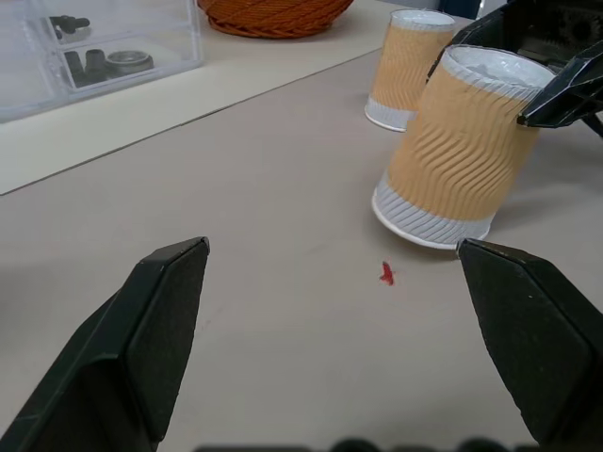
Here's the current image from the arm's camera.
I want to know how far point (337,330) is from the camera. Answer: 17.4 centimeters.
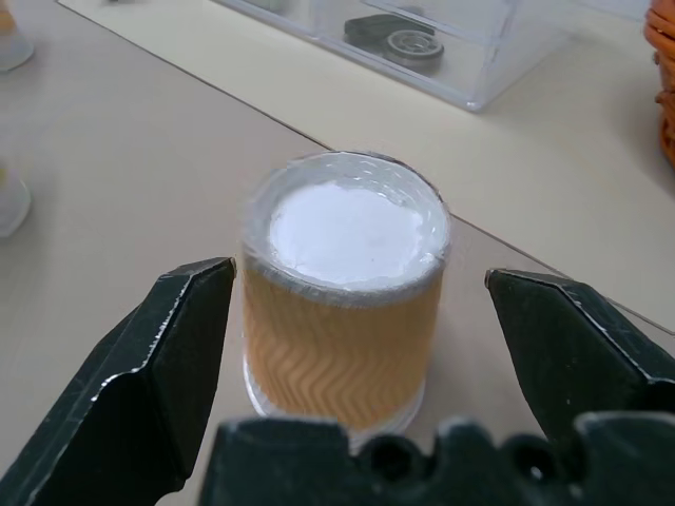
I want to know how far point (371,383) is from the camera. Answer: 11.5 centimeters.
